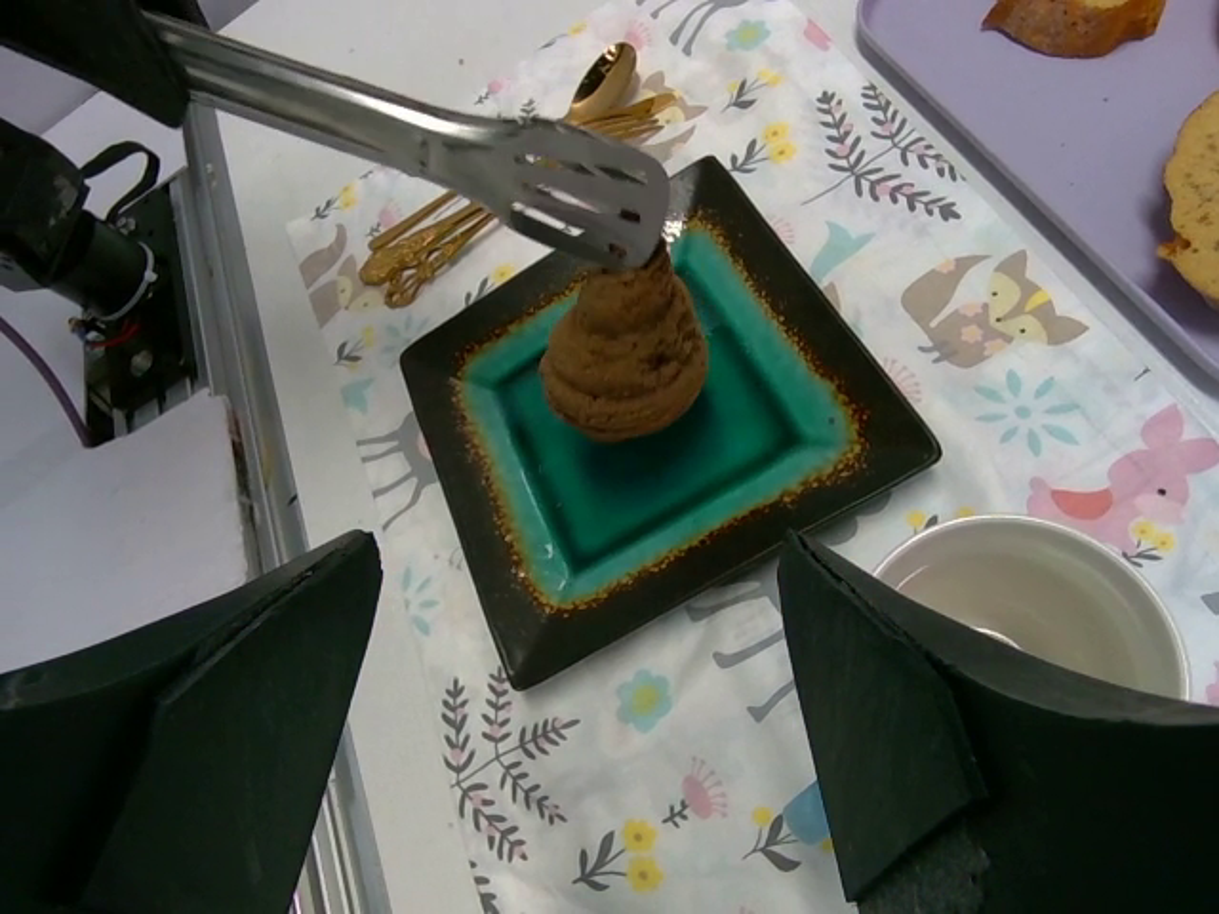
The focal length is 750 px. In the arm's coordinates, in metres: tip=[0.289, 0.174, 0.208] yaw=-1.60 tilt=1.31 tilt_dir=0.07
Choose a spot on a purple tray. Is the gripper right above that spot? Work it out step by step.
Purple tray: pixel (1080, 132)
Where the gripper would land: (746, 676)
Gap right in the image ~ 0.173 m
Gap up in the image ~ 0.237 m
Image right, in the arm's axes = (cos(yaw), sin(yaw)) = (cos(-1.60), sin(-1.60)) = (-0.029, -1.000)
Image up, in the arm's axes = (-sin(yaw), cos(yaw)) = (1.000, -0.029)
Move = gap right * image right + gap up * image up = 0.173 * (-0.029, -1.000) + 0.237 * (1.000, -0.029) = (0.232, -0.180) m
New position = tip + move = (0.289, 0.174) + (0.232, -0.180) = (0.521, -0.006) m
Length of the move = sqrt(0.232**2 + (-0.180)**2) = 0.294 m
Lined up (within 0.02 m)? 0.294 >= 0.02, so no
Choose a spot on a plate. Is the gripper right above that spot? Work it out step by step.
Plate: pixel (591, 537)
Where the gripper would land: (746, 676)
Gap right in the image ~ -0.069 m
Gap up in the image ~ 0.066 m
Image right, in the arm's axes = (cos(yaw), sin(yaw)) = (cos(-1.60), sin(-1.60)) = (-0.029, -1.000)
Image up, in the arm's axes = (-sin(yaw), cos(yaw)) = (1.000, -0.029)
Move = gap right * image right + gap up * image up = -0.069 * (-0.029, -1.000) + 0.066 * (1.000, -0.029) = (0.068, 0.067) m
New position = tip + move = (0.289, 0.174) + (0.068, 0.067) = (0.357, 0.241) m
Length of the move = sqrt(0.068**2 + 0.067**2) = 0.095 m
Lined up (within 0.02 m)? 0.095 >= 0.02, so no
